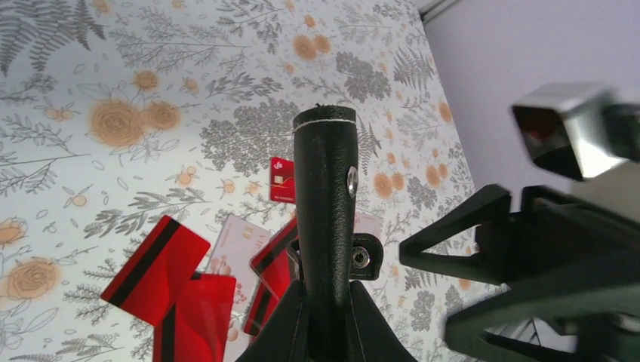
Depth estimate for the point at (189, 83), please. Use cm. Reply in plain English.
Answer:
Roughly 35.6 centimetres.
need distance the point at (189, 83) to the point at (188, 252)
Use cm. Reply in plain English.
Answer:
18.1 centimetres or so.
What's the straight distance from the point at (103, 157) over to the point at (397, 195), in cm? Reply in plain English.
Answer:
approx 40.3 centimetres
Is the gap between the camera and the point at (188, 252) smaller than 54 centimetres?
Answer:
yes
How much further from the camera does the point at (397, 195) appear to be than the point at (153, 222), in cm? Reply in plain English.
Answer:
By about 23.0 centimetres.
